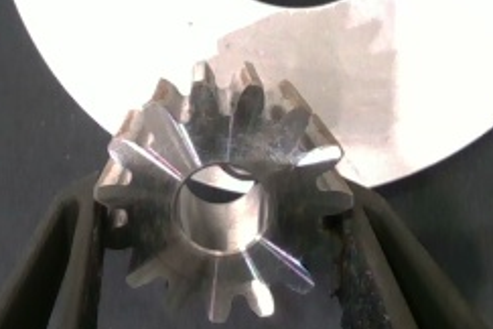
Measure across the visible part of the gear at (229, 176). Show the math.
Real span: about 4.3 cm
Opposite edges: (169, 304), (271, 89)
Span in pixels = sqrt((271 - 169)^2 + (304 - 89)^2) = 238 px
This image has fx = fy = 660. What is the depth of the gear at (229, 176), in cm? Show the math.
Distance from the camera = focal length * real span / span in pixels = 660 * 4.3 / 238 = 11.9 cm
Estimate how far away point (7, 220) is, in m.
0.176
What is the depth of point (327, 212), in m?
0.112
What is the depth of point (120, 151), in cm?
11.1
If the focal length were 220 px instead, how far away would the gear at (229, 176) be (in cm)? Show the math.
Distance from the camera = focal length * real span / span in pixels = 220 * 4.3 / 238 = 4.0 cm
